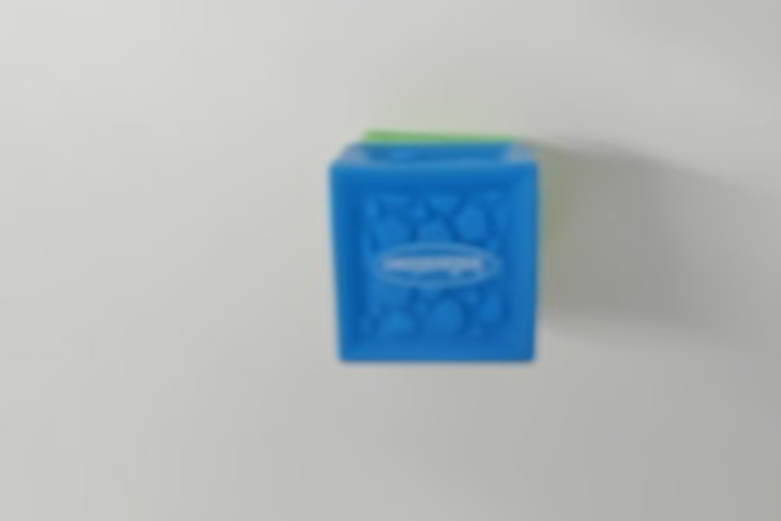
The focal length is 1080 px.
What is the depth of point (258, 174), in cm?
37.7
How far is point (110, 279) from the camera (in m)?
0.387
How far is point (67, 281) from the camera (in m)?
0.388
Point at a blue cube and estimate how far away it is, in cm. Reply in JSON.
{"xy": [434, 219], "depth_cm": 27.9}
